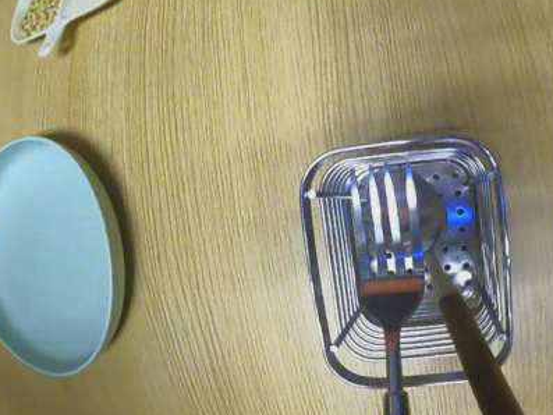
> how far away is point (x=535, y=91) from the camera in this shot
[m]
Estimated at 0.234 m.
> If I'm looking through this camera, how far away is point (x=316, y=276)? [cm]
Looks like 27.8 cm.
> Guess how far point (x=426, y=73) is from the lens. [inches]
10.2 in or so.
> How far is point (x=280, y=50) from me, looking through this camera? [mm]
Estimated at 292 mm.
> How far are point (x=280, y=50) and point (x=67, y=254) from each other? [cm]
About 24.0 cm, straight-line.
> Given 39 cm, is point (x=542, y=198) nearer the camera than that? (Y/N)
Y
